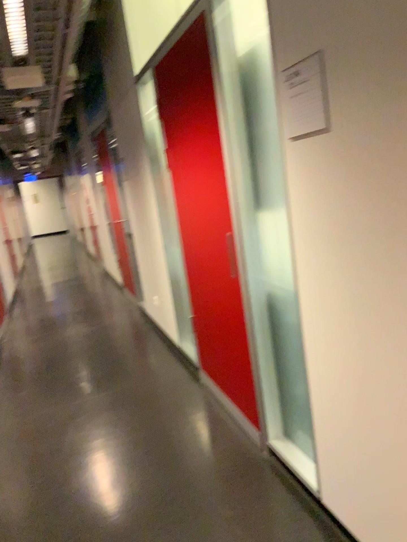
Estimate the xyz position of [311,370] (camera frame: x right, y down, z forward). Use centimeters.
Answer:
(41, 40, 169)

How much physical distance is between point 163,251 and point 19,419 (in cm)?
166

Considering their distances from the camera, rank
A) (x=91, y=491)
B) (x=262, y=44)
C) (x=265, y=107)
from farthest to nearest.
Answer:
1. (x=91, y=491)
2. (x=265, y=107)
3. (x=262, y=44)

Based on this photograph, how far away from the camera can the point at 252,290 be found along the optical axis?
211cm

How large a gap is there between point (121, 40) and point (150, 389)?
263 cm

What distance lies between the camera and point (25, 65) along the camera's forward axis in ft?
9.43

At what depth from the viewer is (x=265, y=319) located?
2133 mm

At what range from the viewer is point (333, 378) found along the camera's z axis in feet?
5.14

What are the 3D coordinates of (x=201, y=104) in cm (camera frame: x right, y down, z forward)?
(-1, -81, 227)

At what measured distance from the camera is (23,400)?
3270 mm

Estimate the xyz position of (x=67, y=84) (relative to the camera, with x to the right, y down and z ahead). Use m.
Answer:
(-1.08, -1.45, 3.63)

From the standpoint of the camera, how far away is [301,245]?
162 cm

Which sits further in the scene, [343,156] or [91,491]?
[91,491]

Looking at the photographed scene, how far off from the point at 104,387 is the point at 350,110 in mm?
2720

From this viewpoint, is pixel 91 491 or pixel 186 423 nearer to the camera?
pixel 91 491

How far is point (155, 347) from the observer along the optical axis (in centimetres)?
400

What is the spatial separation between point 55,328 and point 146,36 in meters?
3.09

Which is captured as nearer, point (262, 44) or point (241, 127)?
point (262, 44)

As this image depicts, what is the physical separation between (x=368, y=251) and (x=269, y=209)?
800 millimetres

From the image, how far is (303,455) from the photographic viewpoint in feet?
6.52

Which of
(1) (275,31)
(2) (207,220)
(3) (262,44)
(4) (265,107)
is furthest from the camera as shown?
(2) (207,220)

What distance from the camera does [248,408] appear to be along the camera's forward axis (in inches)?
99.3

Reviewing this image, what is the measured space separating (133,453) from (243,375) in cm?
73
